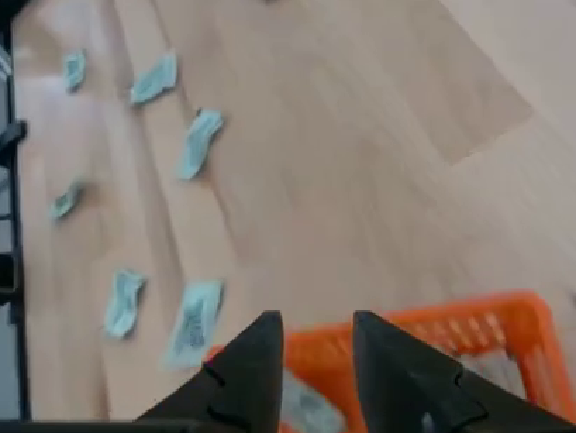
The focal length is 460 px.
Centering the tool tip on the orange bin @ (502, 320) calls for a sideways translation of 3.1 inches right.
The orange bin has a depth from the camera of 7.0 inches.
